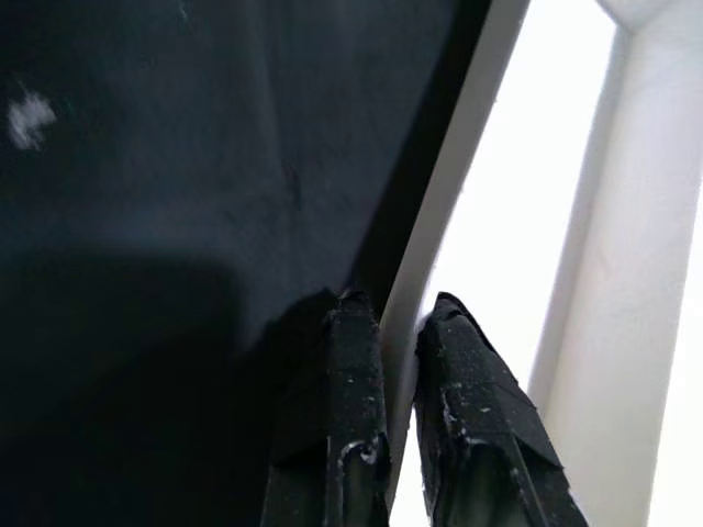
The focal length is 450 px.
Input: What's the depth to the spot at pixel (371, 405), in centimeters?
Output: 6.3 centimeters
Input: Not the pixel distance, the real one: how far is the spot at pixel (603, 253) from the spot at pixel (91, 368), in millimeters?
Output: 157 millimeters
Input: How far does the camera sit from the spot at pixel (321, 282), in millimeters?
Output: 104 millimeters
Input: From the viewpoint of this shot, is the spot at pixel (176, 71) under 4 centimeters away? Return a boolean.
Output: false
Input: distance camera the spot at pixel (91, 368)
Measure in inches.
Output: 3.3 inches
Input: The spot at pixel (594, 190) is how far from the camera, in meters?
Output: 0.168 meters
